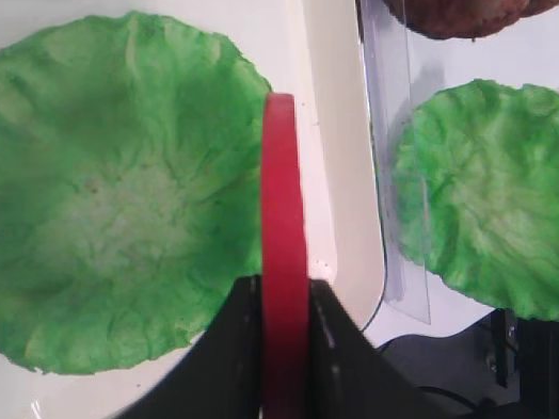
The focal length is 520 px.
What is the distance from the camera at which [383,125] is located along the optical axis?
0.246 metres

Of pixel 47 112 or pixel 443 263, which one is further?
pixel 443 263

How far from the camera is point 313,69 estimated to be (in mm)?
224

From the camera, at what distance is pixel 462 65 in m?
0.278

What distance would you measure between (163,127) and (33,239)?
53 millimetres

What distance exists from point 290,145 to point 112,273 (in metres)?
0.102

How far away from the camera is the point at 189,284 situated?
0.195m

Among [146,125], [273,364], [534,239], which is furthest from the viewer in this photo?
[534,239]

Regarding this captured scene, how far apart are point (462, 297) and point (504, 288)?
0.068 meters

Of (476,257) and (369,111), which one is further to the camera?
(476,257)

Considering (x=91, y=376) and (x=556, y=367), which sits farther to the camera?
(x=556, y=367)

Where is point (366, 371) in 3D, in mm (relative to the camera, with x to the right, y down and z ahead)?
(13, 24, 80)

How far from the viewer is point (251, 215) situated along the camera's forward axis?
0.199m

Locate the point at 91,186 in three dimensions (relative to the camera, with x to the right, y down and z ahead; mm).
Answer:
(-59, -7, 165)

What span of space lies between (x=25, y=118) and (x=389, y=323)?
21.8 centimetres

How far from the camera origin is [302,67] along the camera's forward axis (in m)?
0.221

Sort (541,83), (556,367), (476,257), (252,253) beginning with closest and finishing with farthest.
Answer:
(252,253) < (476,257) < (541,83) < (556,367)

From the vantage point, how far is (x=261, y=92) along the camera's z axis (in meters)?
0.185

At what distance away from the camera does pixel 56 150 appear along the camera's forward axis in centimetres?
15.6

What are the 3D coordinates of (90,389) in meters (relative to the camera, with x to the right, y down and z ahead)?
(-0.072, 0.068, 0.205)

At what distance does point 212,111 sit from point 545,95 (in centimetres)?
13.6

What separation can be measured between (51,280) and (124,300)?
0.084ft

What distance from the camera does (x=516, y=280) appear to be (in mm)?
257
